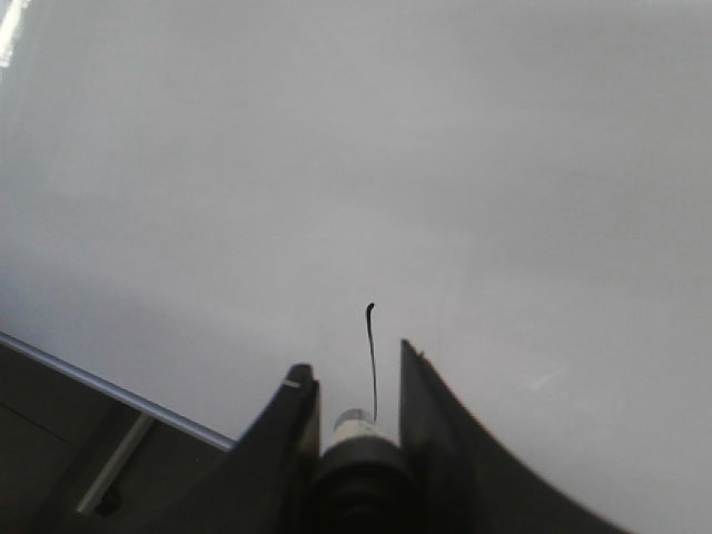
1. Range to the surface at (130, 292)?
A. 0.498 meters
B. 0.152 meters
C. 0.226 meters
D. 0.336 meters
A.
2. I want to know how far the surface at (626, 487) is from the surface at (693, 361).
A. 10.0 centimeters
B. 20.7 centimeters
A.
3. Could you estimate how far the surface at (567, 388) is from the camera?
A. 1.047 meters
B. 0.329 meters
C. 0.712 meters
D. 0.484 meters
B.
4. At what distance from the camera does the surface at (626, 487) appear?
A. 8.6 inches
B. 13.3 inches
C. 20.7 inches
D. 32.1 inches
B.
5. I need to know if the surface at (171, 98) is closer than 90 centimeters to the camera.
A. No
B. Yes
B.
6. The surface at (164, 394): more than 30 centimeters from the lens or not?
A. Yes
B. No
A.
